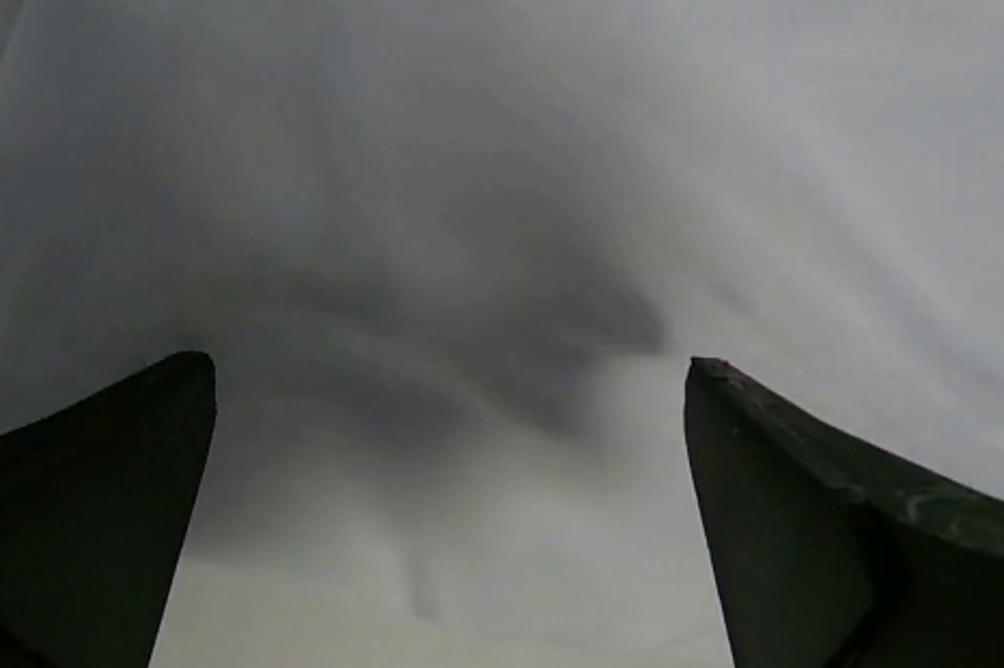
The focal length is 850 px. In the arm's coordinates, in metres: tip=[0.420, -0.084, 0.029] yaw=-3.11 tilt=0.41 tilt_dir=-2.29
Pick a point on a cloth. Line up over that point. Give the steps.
Cloth: at (444, 89)
Spot straight below the gripper: (421, 318)
Offset right in the picture: about 0.005 m
Offset up in the picture: about 0.047 m
Picture right, in the arm's axes = (cos(yaw), sin(yaw)) = (cos(-3.11), sin(-3.11)) = (-1.000, -0.032)
Picture up, in the arm's axes = (-sin(yaw), cos(yaw)) = (0.032, -1.000)
Move = offset right * picture right + offset up * picture up = 0.005 * (-1.000, -0.032) + 0.047 * (0.032, -1.000) = (-0.003, -0.047) m
Target = tip + move = (0.420, -0.084) + (-0.003, -0.047) = (0.417, -0.131) m
Length of the move = sqrt((-0.003)^2 + (-0.047)^2) = 0.047 m
Lined up already (within 0.02 m)? 0.047 >= 0.02, so no
